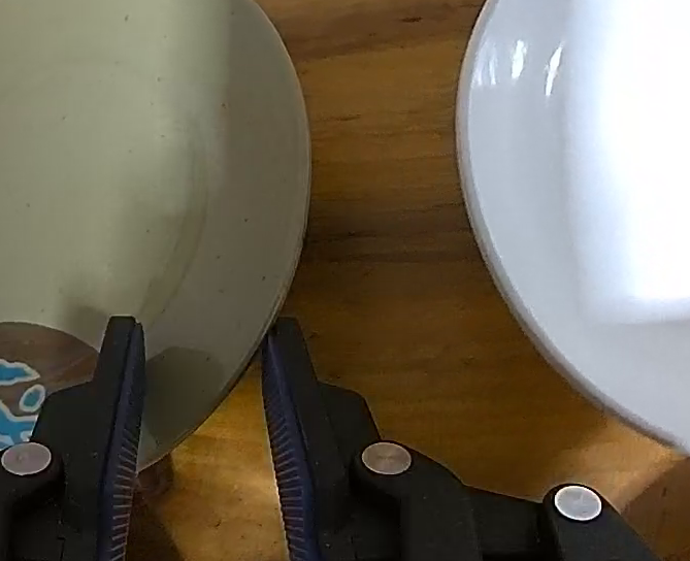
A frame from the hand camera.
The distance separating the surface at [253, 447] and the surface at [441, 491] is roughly 8.9 cm.
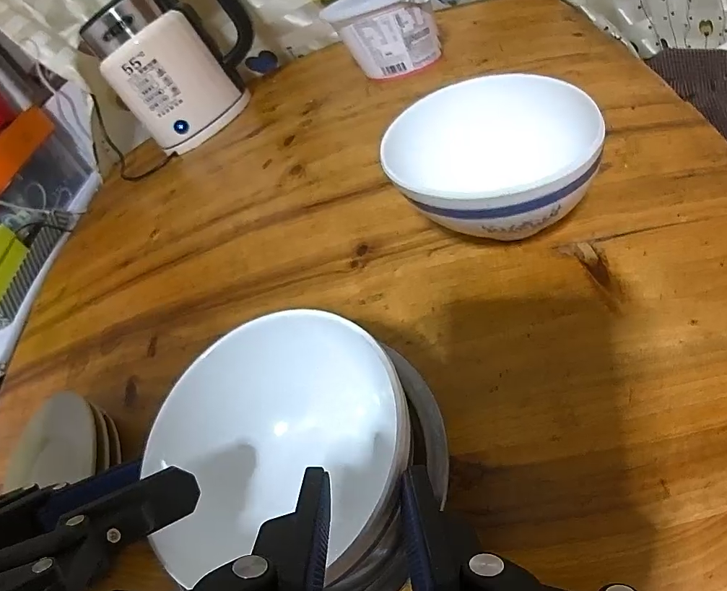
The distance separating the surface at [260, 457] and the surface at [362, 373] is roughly 6.2 cm.
